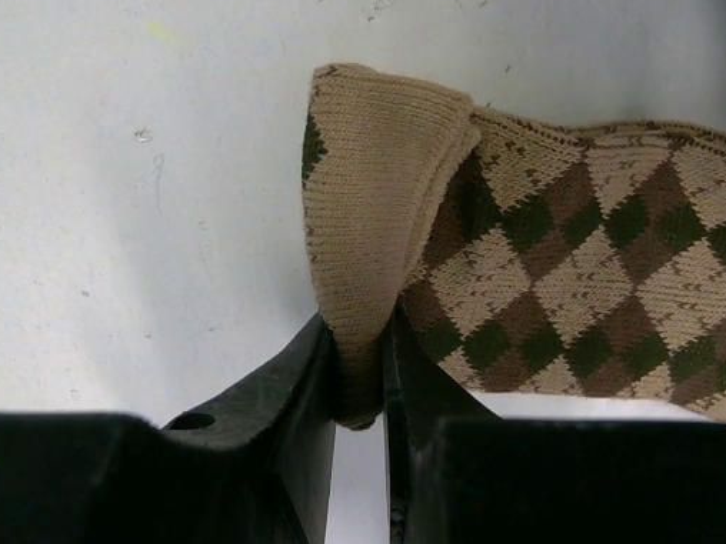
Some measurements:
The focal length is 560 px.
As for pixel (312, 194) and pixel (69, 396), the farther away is pixel (69, 396).
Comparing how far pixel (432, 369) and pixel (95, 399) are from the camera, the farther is pixel (95, 399).
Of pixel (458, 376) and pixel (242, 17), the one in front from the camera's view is pixel (242, 17).
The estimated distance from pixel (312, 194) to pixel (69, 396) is 96 mm.
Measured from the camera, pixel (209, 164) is 132 mm away.
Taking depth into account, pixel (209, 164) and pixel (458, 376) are 84 mm apart.
